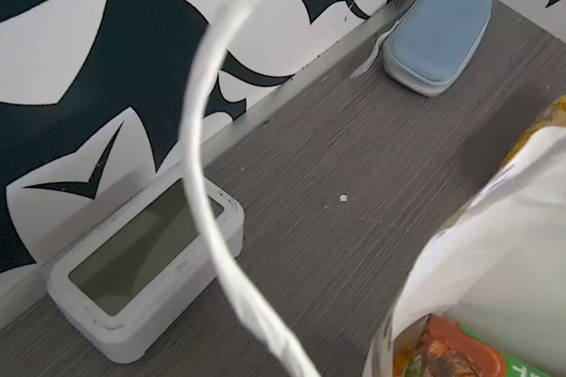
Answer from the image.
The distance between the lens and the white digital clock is 33.9 centimetres.
